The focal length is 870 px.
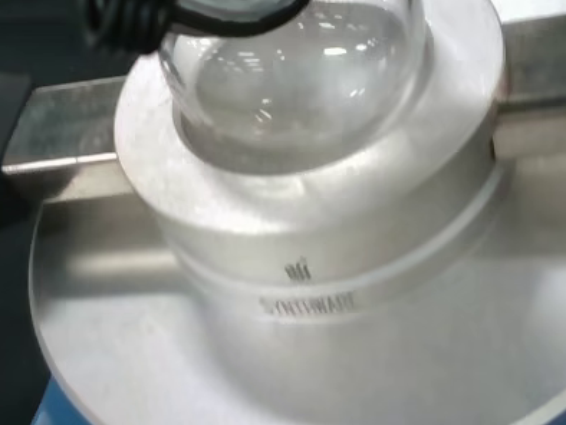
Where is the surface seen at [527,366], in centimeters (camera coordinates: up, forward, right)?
(-2.6, 14.9, 4.2)

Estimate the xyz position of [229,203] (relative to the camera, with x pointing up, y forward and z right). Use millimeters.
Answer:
(2, 155, -10)

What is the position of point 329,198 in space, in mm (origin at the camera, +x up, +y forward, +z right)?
(2, 150, 8)

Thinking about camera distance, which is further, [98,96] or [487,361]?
[98,96]

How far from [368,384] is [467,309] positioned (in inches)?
0.89

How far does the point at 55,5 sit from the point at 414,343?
333mm

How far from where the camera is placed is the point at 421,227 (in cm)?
15.5

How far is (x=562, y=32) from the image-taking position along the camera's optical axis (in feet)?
0.53

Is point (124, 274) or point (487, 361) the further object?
point (124, 274)

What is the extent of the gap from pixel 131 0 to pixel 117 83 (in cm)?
7.4

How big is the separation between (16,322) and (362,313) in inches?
7.13

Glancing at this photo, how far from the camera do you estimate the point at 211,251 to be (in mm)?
161

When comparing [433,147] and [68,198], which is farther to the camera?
[68,198]

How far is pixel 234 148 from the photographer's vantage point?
15.8cm

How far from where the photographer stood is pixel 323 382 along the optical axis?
157 mm

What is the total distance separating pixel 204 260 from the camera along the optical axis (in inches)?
6.53

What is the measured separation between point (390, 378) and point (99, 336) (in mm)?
61

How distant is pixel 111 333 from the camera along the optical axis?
17.8 centimetres

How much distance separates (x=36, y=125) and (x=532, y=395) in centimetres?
11.5

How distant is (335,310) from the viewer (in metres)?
0.16

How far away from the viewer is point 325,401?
15.5 cm
